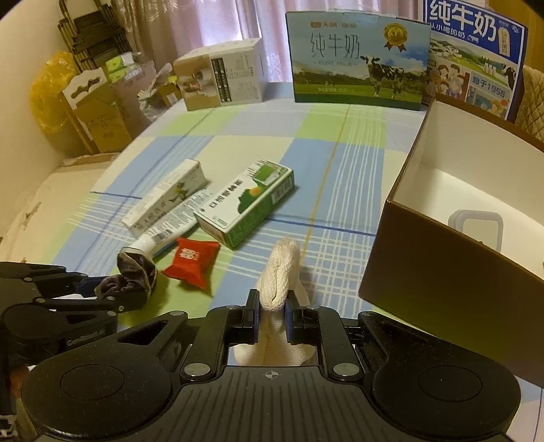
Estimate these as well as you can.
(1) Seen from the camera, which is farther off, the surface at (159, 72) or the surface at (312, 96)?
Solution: The surface at (159, 72)
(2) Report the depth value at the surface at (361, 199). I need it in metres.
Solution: 0.294 meters
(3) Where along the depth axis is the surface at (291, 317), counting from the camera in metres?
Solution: 0.100 meters
